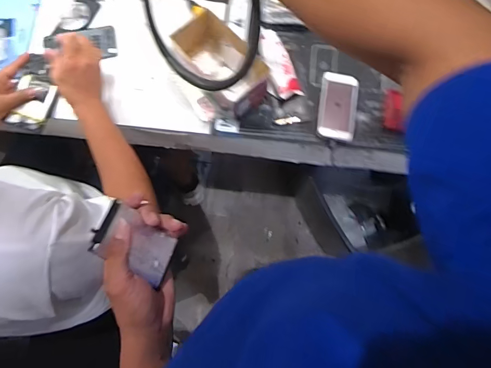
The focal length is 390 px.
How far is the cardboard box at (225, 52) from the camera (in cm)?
74.5
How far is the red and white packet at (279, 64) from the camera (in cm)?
76.5
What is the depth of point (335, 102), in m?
0.752
